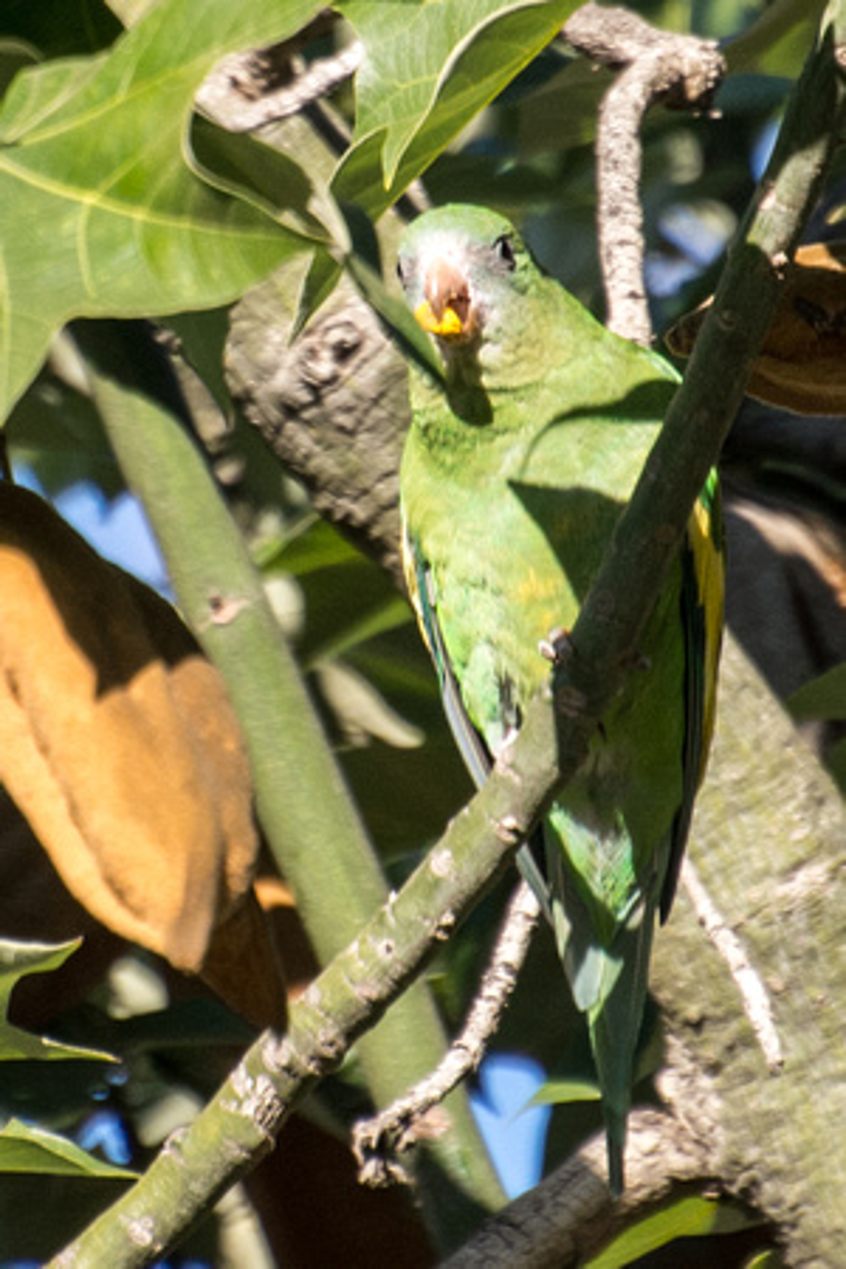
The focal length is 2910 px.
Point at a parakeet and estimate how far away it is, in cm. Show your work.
Location: (534, 571)
Endpoints: (475, 207), (618, 1188)
Span in pixels = √((618 − 475)² + (1188 − 207)²) = 991 px
Actual span ≈ 23.4 cm
Depth = focal length × actual span ÷ span in pixels = 2910 × 23.4 ÷ 991 = 68.7 cm
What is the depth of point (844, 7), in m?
0.446
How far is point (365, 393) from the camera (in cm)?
63.8
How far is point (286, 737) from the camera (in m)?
0.614
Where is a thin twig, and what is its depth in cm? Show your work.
Location: (458, 1056)
Endpoints: (368, 1182), (540, 906)
Span in pixels = √((540 − 368)² + (1182 − 906)²) = 325 px
Actual span ≈ 6.2 cm
Depth = focal length × actual span ÷ span in pixels = 2910 × 6.2 ÷ 325 = 55.5 cm
